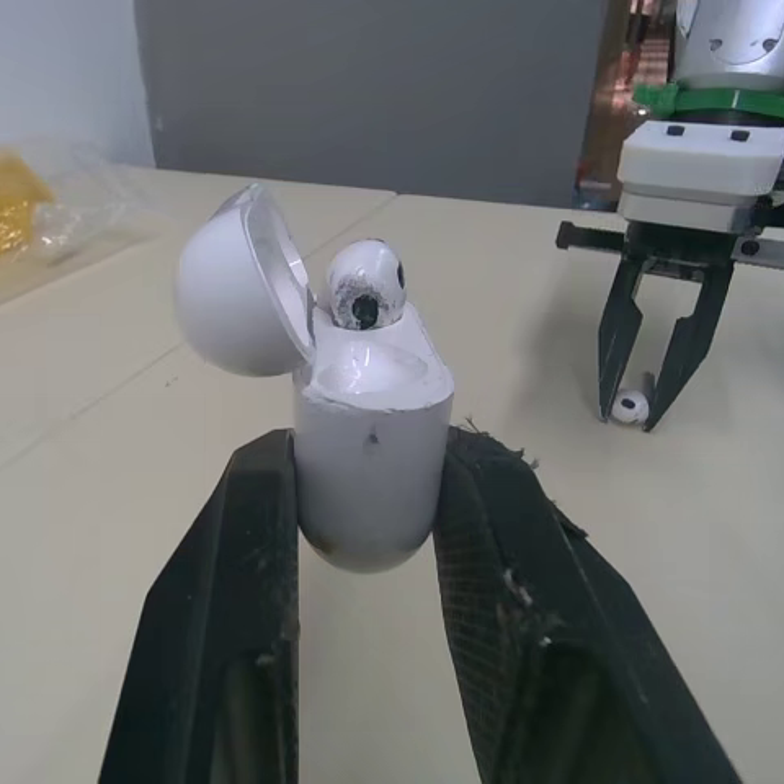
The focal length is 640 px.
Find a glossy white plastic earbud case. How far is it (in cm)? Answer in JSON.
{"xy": [373, 387], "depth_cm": 7.5}
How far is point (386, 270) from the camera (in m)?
0.08
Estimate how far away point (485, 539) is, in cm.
6.8
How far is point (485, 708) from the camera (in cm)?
6.9
